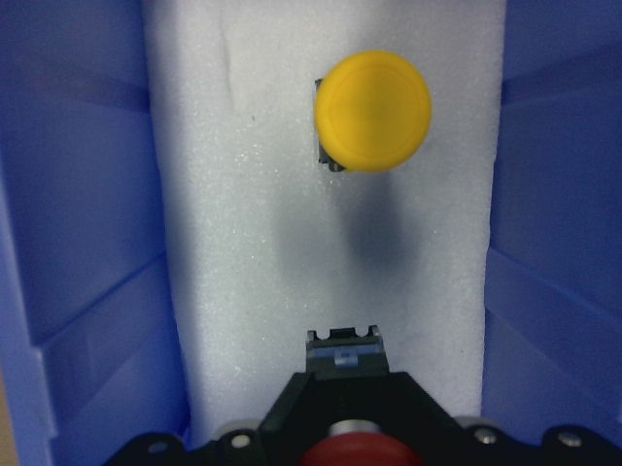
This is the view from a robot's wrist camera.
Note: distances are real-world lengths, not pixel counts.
Next, the distance between the point at (341, 381) and the point at (85, 19).

about 158 mm

Which is closer to the camera if you compare the point at (558, 90) and the point at (335, 325)?

the point at (558, 90)

How far does the point at (85, 19) lie from the point of view of this shot?

about 164 mm

Is the point at (176, 80) nearer than 500 mm to the camera or not?

yes

Distance from camera: which is greater, the point at (143, 130) or the point at (341, 381)?

the point at (143, 130)

